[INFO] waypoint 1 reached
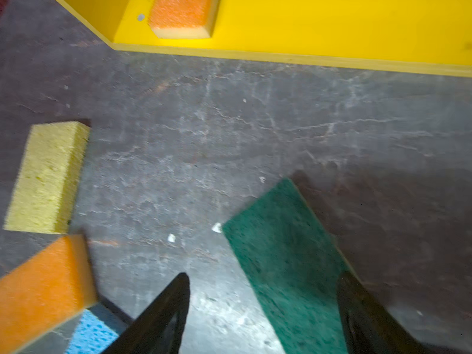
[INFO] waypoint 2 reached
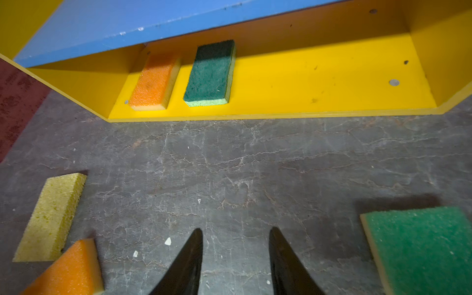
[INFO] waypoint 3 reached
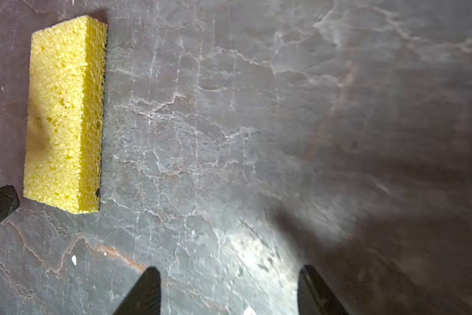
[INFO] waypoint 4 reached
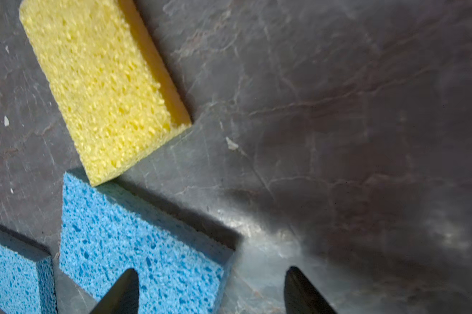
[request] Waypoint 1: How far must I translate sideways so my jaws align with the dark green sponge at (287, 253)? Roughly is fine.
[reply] 23 mm right
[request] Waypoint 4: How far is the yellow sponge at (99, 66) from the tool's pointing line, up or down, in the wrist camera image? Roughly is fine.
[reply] 65 mm up
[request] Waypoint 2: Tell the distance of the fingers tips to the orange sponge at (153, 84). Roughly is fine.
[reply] 283 mm
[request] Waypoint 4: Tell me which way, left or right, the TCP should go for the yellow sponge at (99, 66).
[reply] Left
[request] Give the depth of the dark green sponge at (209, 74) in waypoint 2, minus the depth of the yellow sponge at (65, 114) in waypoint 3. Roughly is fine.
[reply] 77 mm
